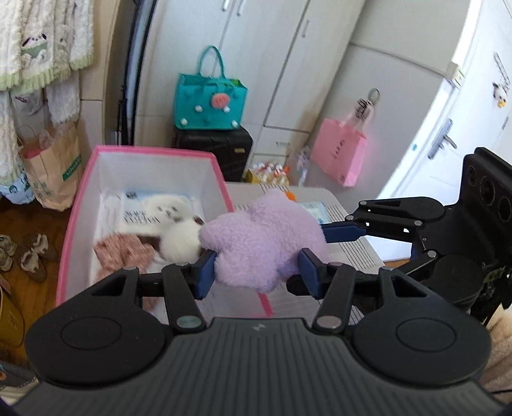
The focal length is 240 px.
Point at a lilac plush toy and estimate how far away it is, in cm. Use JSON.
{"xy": [256, 244], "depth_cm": 15.0}
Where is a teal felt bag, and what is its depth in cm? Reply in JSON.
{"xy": [207, 103], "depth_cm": 89.1}
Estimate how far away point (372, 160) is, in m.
1.024
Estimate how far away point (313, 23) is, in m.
0.949
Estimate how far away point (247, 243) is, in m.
0.149
